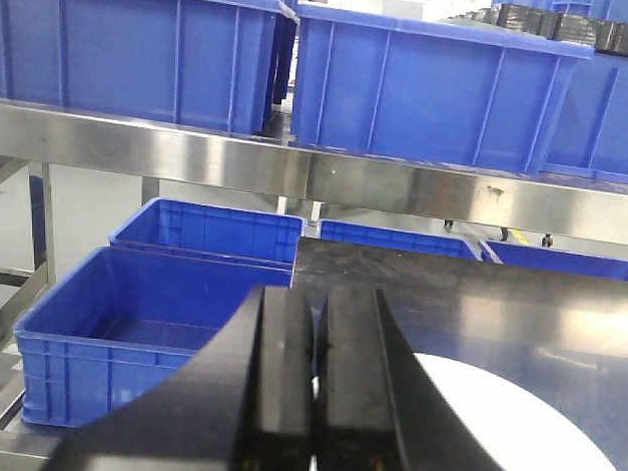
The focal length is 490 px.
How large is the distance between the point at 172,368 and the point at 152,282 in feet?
1.20

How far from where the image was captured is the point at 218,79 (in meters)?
0.56

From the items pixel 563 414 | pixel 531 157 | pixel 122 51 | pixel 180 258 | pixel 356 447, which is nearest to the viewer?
pixel 356 447

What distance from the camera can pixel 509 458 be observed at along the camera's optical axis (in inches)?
12.14

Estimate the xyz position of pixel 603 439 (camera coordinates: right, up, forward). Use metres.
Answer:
(0.190, -0.134, 0.343)

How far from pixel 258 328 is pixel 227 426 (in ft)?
0.11

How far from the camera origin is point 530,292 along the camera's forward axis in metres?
0.53

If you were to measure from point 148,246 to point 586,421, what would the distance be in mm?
910

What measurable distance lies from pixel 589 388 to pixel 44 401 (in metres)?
0.77

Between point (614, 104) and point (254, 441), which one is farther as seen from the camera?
point (614, 104)

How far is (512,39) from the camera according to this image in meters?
0.54

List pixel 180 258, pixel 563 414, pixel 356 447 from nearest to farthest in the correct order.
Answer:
pixel 356 447, pixel 563 414, pixel 180 258

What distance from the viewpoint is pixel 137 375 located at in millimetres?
784

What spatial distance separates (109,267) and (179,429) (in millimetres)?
1105

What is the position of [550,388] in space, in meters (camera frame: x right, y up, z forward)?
(0.176, -0.114, 0.388)

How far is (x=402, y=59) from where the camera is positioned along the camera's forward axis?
0.56 meters

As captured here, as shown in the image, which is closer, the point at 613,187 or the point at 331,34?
the point at 331,34

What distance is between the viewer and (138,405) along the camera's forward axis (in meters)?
0.07

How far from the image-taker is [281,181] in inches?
22.62

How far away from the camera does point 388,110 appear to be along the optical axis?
1.942 feet

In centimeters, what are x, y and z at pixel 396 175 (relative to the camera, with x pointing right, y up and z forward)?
(9.4, 6.9, 57.6)

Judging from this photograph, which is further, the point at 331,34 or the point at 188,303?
the point at 188,303

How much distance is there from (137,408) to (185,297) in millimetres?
1083
